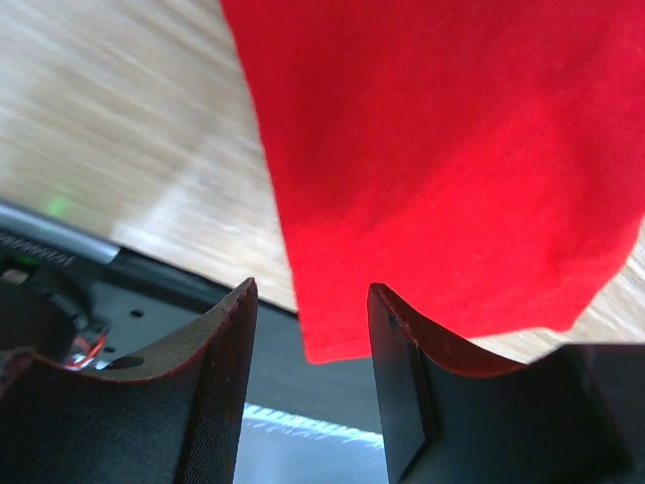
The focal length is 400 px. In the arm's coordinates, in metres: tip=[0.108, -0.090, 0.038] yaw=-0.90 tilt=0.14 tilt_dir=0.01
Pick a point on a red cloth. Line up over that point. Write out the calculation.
Red cloth: at (456, 141)
Going straight down, the gripper lands at: (308, 236)
Error right in the picture ≈ 0.053 m
Error up in the picture ≈ 0.046 m
Picture right, in the arm's axes = (cos(yaw), sin(yaw)) = (cos(-0.90), sin(-0.90)) = (0.622, -0.783)
Picture up, in the arm's axes = (-sin(yaw), cos(yaw)) = (0.783, 0.622)
Move = error right · picture right + error up · picture up = 0.053 · (0.622, -0.783) + 0.046 · (0.783, 0.622) = (0.069, -0.013) m
Goal = tip + move = (0.108, -0.090) + (0.069, -0.013) = (0.177, -0.103) m
Distance to move = √(0.069² + (-0.013)²) = 0.070 m
Lined up before moving (within 0.02 m)? 0.070 ≥ 0.02, so no
